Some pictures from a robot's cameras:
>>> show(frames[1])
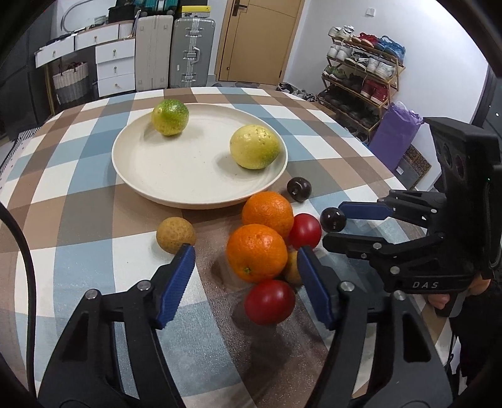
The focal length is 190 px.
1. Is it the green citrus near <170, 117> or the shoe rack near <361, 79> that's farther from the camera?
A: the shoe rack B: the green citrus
A
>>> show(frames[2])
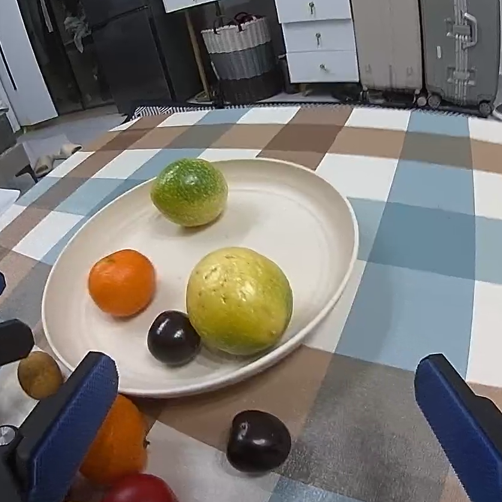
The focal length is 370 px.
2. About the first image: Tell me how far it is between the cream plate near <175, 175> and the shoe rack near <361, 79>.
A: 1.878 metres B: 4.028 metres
A
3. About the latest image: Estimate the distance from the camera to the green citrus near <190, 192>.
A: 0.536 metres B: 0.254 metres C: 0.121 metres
B
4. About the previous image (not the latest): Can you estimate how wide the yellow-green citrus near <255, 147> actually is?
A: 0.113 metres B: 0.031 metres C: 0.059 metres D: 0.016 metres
C
